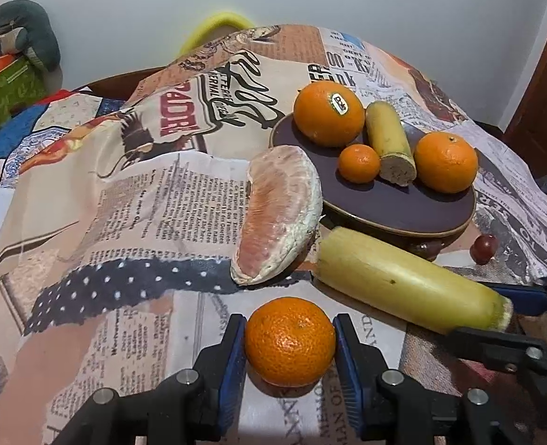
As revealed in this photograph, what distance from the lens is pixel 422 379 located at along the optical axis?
0.386ft

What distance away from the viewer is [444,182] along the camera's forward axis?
212 millimetres

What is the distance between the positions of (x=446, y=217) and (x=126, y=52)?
1525mm

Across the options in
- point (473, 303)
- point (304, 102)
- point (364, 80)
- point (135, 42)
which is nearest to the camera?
point (473, 303)

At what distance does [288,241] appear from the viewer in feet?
0.508

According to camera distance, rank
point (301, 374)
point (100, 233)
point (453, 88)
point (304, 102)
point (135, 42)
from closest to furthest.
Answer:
point (301, 374)
point (100, 233)
point (304, 102)
point (135, 42)
point (453, 88)

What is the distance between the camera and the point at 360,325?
142 mm

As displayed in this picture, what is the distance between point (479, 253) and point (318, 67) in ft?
1.363

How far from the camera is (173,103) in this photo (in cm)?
28.6

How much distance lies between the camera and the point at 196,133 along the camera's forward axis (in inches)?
9.36

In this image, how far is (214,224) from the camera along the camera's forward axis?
179 mm

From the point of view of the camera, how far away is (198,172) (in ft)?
0.685

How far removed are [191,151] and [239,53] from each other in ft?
0.969

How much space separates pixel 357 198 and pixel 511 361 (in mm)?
156

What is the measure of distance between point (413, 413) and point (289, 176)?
0.469 ft

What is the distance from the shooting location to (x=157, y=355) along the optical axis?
0.396 ft

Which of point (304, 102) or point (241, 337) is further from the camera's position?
point (304, 102)

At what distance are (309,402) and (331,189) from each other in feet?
0.491

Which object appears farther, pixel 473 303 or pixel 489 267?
pixel 489 267

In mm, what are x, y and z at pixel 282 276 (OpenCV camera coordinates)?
(5, 30, 163)

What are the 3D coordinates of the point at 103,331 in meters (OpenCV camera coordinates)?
(-0.093, 0.055, 0.128)

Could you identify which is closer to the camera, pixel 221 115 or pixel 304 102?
pixel 304 102

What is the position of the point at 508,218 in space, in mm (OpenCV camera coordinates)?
(231, -11, 216)
